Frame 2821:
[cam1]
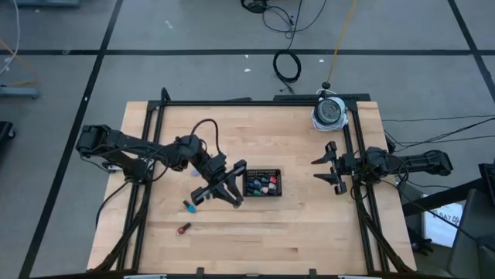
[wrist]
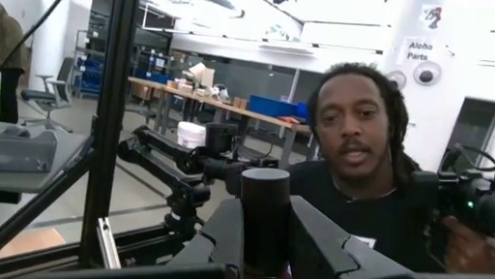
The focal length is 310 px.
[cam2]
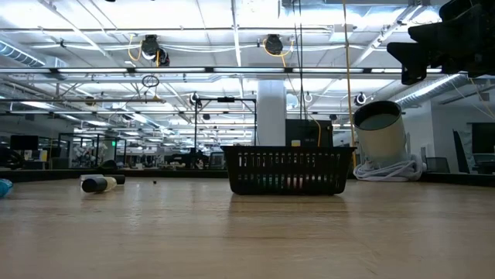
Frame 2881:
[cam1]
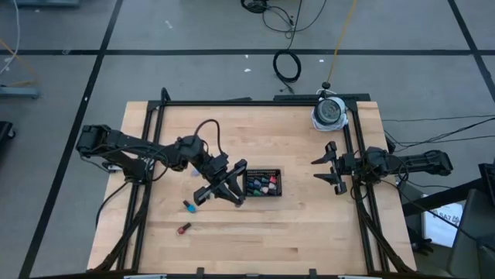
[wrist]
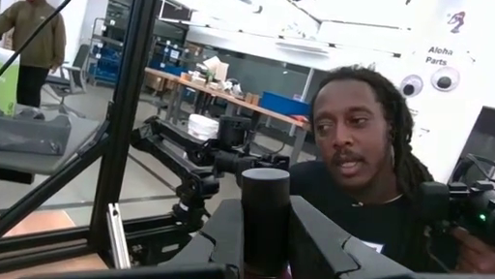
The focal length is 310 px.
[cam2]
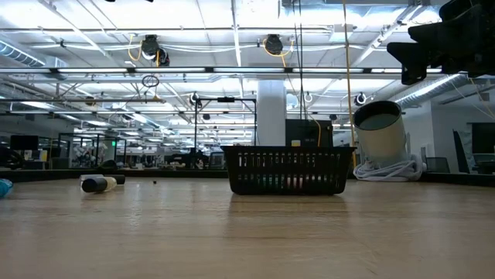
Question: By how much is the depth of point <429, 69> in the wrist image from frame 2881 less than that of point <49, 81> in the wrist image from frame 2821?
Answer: 169 centimetres.

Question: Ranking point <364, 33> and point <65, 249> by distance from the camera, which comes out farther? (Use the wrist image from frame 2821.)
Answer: Point <364, 33>.

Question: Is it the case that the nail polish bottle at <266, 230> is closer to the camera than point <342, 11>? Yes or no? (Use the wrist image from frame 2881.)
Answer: Yes.

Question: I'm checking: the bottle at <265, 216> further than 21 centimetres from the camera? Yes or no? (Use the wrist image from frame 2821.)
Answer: No.

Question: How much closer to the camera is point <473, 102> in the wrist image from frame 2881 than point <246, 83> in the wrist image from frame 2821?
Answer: 296 centimetres.

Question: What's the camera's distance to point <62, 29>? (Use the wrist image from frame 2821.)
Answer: About 430 centimetres.

